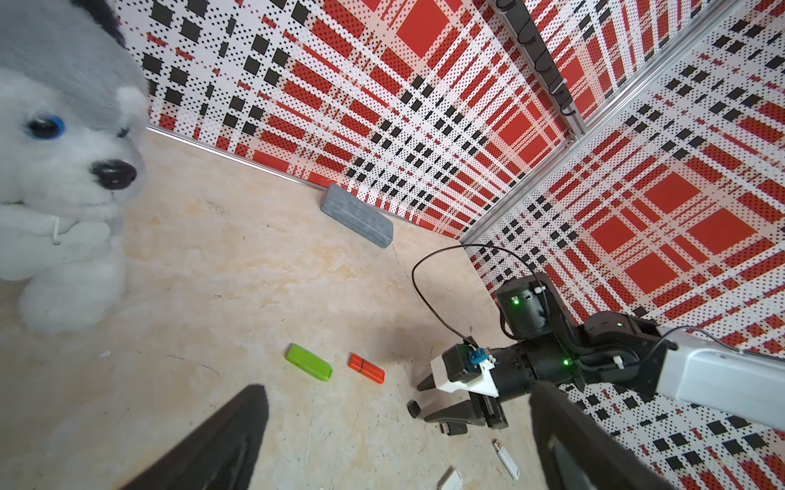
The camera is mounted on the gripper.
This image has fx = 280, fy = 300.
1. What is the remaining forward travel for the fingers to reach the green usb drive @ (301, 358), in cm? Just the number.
17
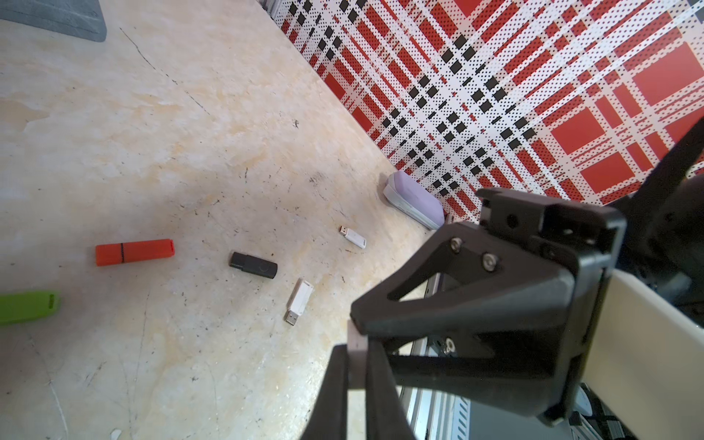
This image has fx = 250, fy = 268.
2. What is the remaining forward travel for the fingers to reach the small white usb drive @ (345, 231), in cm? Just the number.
31
